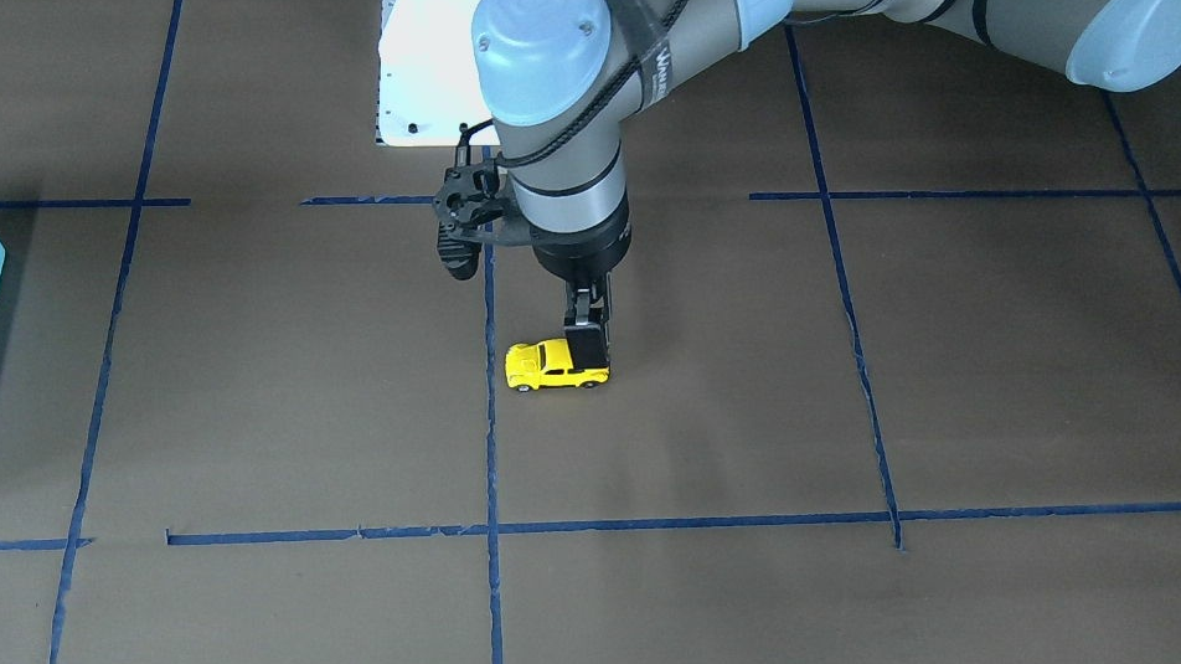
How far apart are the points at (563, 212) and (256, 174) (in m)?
0.597
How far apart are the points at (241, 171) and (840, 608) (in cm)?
81.4
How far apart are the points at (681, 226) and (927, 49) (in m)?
0.454
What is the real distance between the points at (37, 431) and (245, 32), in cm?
56.5
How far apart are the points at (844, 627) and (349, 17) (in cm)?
94.4
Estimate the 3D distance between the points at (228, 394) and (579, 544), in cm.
39.2
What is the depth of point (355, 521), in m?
0.830
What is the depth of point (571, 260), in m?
0.594
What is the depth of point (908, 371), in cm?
92.6
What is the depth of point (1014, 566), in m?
0.843
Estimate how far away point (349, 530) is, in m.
0.827
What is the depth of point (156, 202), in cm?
97.3
